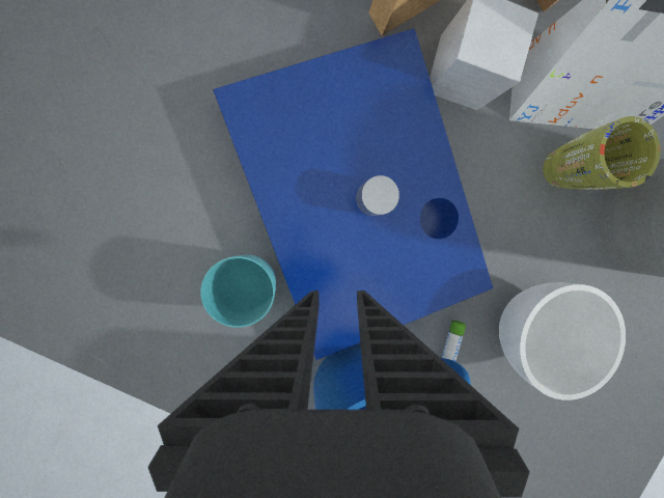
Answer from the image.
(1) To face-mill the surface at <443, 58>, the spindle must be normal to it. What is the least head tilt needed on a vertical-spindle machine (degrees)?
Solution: 90
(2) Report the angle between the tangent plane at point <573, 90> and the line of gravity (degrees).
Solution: 29
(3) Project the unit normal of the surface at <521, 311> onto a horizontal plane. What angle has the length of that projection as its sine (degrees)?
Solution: 86
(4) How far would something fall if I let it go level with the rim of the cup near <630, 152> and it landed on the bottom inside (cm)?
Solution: 4.9
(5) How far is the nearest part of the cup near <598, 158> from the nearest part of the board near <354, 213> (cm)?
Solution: 7.9
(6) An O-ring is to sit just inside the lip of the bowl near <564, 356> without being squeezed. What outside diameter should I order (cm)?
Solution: 7.7
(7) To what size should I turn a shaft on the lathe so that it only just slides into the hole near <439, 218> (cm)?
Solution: 3.1
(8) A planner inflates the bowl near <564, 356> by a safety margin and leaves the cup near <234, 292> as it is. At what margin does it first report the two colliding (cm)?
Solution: 17.3
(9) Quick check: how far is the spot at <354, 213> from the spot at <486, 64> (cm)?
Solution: 12.7
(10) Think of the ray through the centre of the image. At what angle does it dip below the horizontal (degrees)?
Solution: 82
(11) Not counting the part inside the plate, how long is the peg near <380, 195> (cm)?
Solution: 1.9
